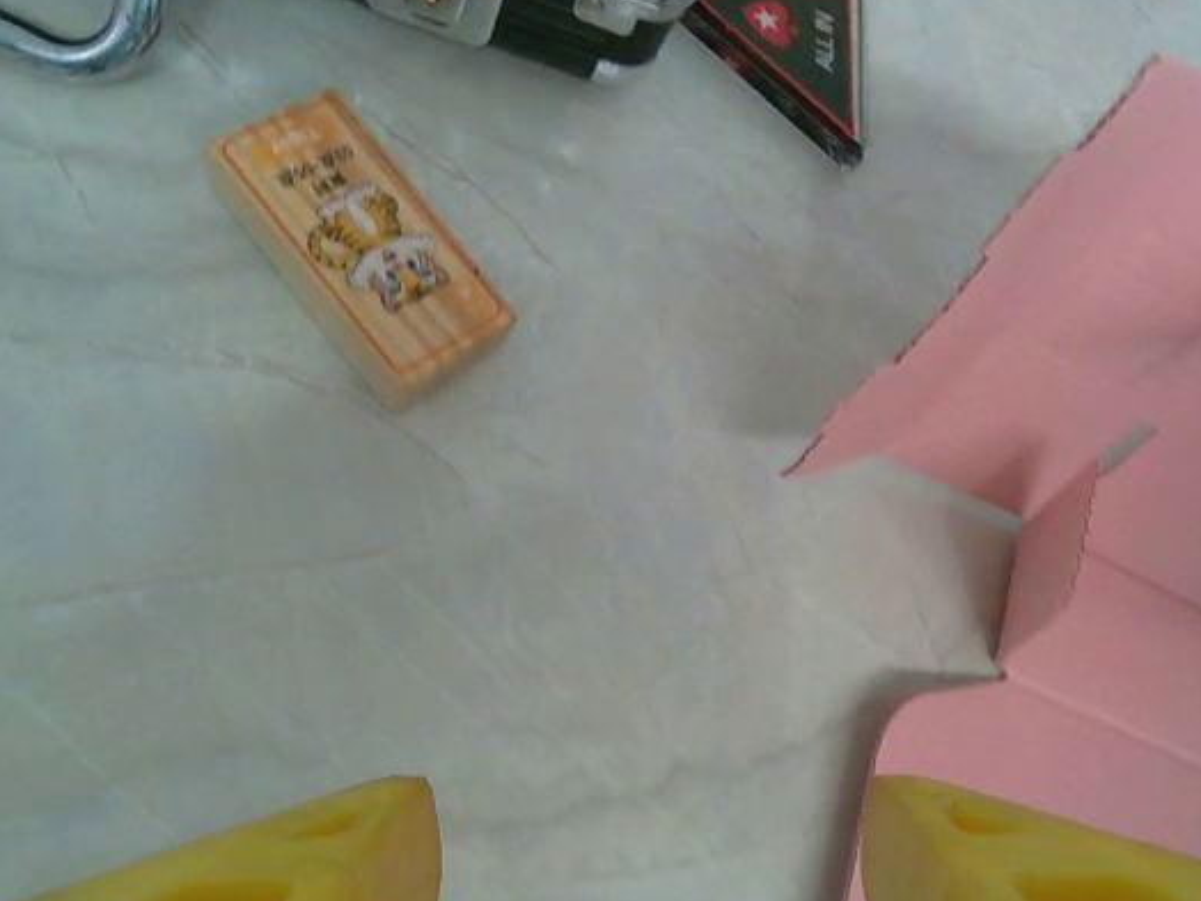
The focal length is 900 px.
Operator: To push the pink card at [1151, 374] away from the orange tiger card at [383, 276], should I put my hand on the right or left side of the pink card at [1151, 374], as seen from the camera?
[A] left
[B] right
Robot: A
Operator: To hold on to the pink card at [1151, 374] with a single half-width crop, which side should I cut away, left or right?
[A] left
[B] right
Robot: A
